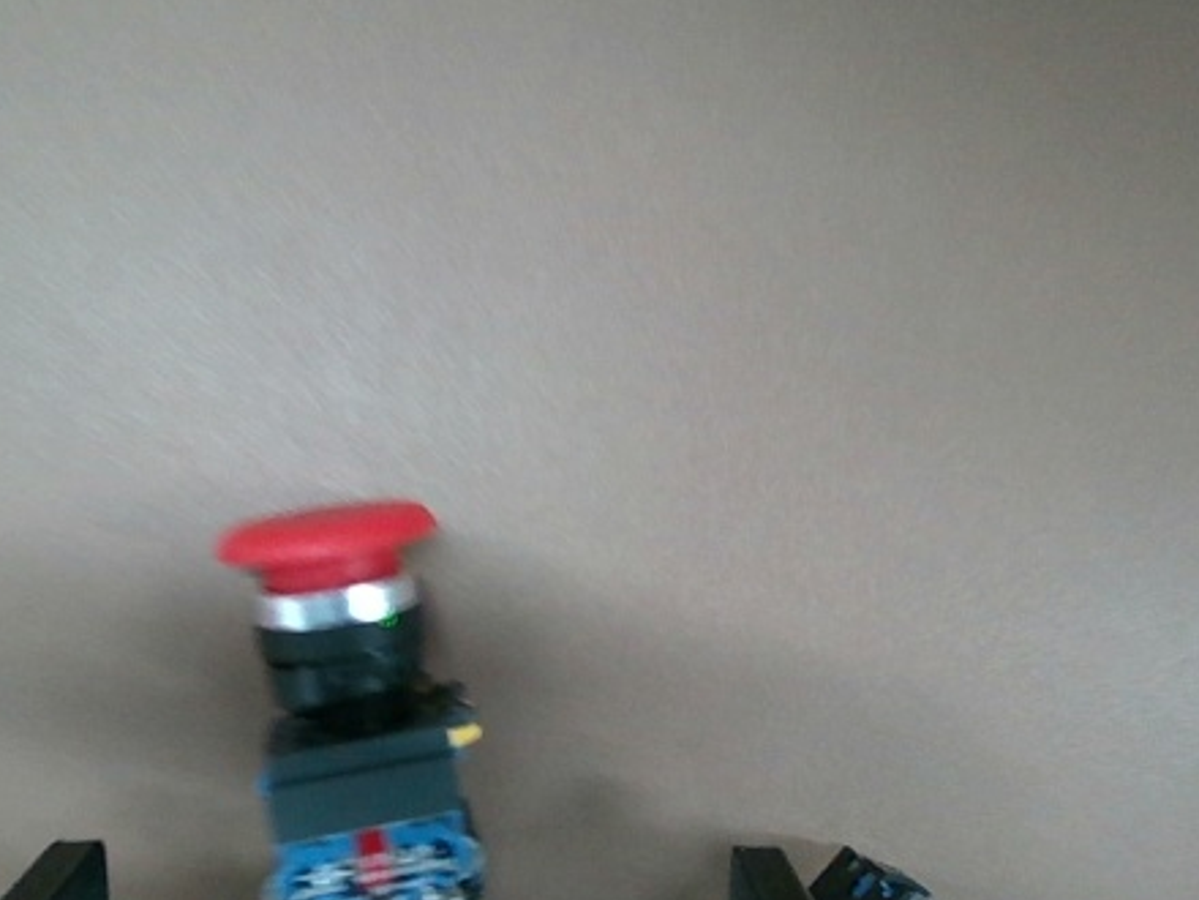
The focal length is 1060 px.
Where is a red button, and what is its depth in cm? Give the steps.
Pixel: (306, 552)
Edge pixels: (226, 562), (428, 533)
Span in the image = √((428 − 226)² + (562 − 533)²) = 204 px
Physical span ≈ 3.6 cm
Depth = focal length × physical span ÷ span in the image = 1060 × 3.6 ÷ 204 = 18.7 cm
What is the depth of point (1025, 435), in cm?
22.4
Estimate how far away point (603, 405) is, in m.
0.213
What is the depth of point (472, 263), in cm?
21.1
